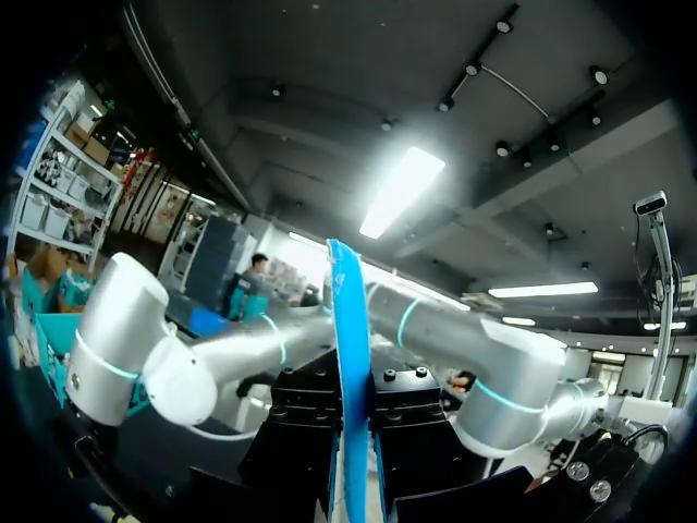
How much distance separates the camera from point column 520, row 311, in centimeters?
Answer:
Its depth is about 447.2 centimeters.
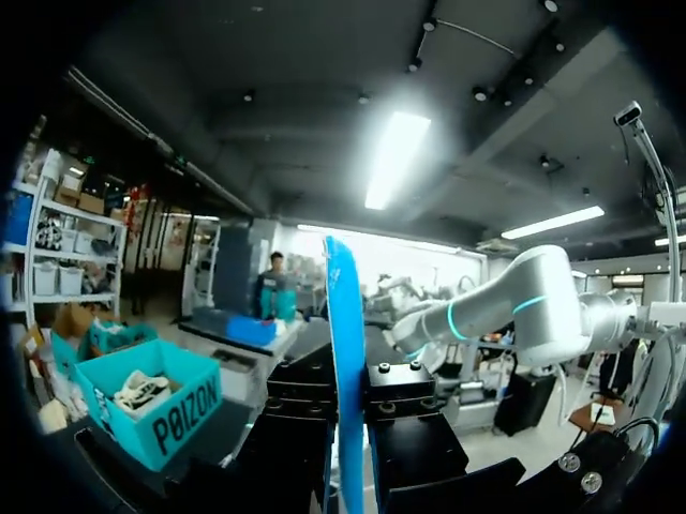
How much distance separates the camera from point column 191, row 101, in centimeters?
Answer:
Its depth is about 179.5 centimeters.
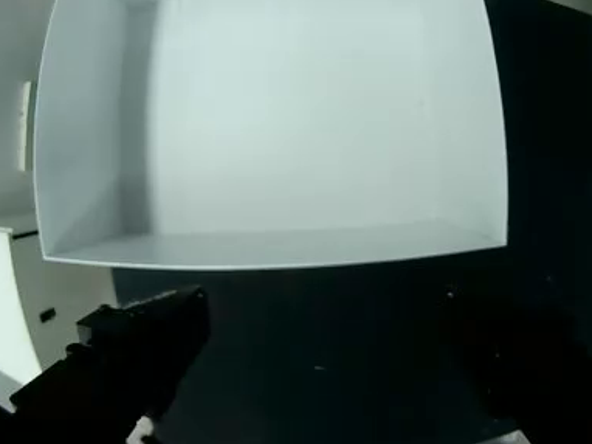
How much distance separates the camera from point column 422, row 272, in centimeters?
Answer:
Its depth is about 34.6 centimeters.
